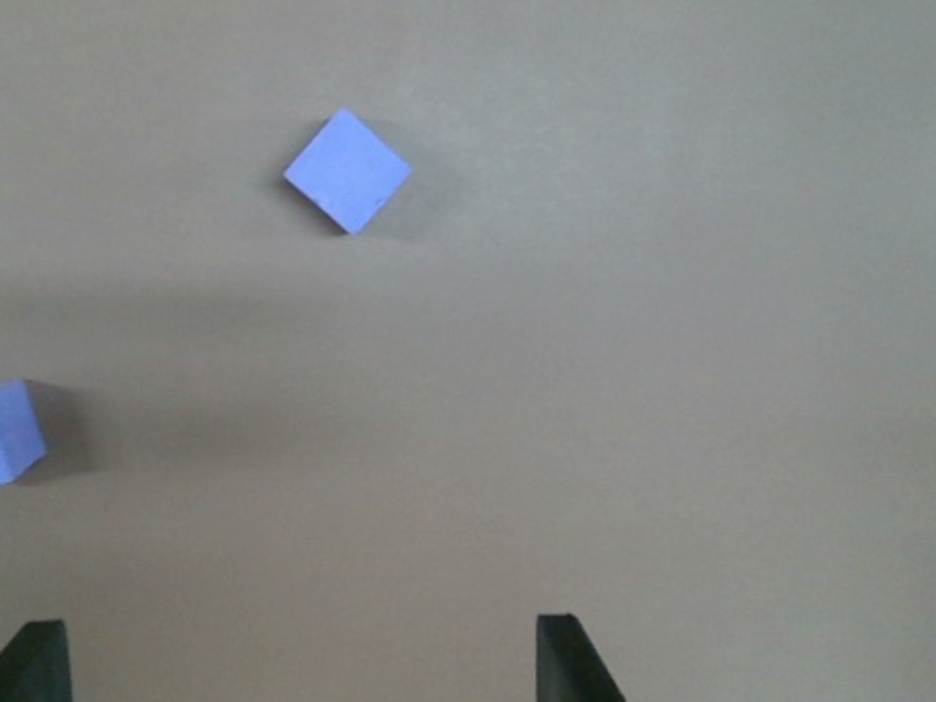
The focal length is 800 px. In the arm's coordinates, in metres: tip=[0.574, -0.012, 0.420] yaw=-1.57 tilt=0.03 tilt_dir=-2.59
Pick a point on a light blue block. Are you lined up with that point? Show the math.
Light blue block: pixel (345, 169)
Going straight down, the gripper lands at: (328, 337)
Gap right in the picture ≈ 0.014 m
Gap up in the picture ≈ 0.118 m
Picture right, in the arm's axes = (cos(yaw), sin(yaw)) = (cos(-1.57), sin(-1.57)) = (0.001, -1.000)
Picture up, in the arm's axes = (-sin(yaw), cos(yaw)) = (1.000, 0.001)
Move = gap right × picture right + gap up × picture up = 0.014 × (0.001, -1.000) + 0.118 × (1.000, 0.001) = (0.118, -0.014) m
Target = tip + move = (0.574, -0.012) + (0.118, -0.014) = (0.692, -0.026) m
Distance to move = √(0.118² + (-0.014)²) = 0.119 m
Lined up (within 0.02 m)? 0.119 ≥ 0.02, so no
